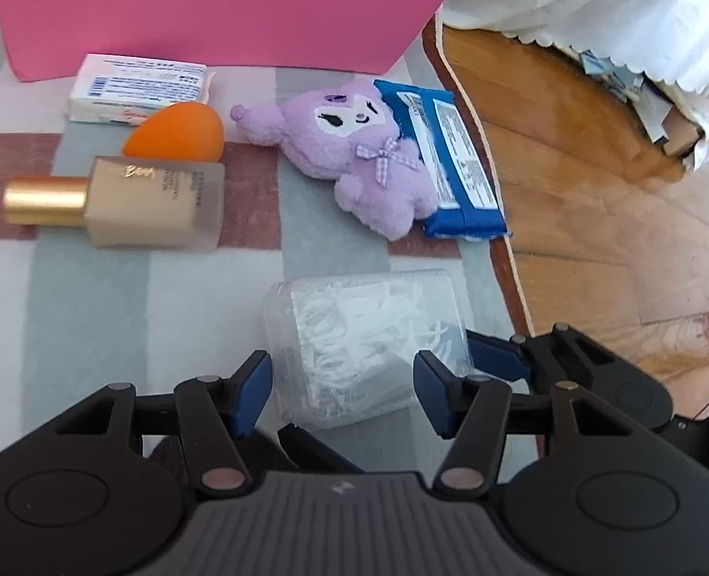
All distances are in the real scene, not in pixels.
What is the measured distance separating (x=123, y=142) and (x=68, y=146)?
0.113 ft

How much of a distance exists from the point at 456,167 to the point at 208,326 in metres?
0.197

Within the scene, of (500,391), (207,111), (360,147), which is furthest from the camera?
(360,147)

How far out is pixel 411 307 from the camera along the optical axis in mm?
164

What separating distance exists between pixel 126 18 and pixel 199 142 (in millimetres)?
98

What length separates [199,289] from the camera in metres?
0.189

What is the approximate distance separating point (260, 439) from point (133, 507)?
0.126 meters

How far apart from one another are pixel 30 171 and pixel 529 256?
13.84 inches

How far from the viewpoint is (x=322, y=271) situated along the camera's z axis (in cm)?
22.1

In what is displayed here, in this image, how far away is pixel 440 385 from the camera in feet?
0.361

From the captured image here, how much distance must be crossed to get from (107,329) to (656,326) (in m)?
0.520

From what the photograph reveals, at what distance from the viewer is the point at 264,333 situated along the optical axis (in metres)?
0.196

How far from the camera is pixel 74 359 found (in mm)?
152

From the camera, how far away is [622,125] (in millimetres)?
556

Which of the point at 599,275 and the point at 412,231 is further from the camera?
the point at 599,275

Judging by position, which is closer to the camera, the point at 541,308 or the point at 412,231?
the point at 412,231

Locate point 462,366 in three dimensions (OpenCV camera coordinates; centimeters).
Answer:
(4.8, 3.5, 17.4)

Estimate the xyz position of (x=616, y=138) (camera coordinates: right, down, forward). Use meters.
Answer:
(0.416, -0.229, 0.512)

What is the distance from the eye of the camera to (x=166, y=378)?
0.554ft

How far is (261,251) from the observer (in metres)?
0.209

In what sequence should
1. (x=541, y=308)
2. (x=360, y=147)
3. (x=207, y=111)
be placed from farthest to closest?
(x=541, y=308) > (x=360, y=147) > (x=207, y=111)

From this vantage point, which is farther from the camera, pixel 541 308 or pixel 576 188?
pixel 576 188

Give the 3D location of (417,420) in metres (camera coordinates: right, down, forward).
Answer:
(0.035, 0.074, 0.216)
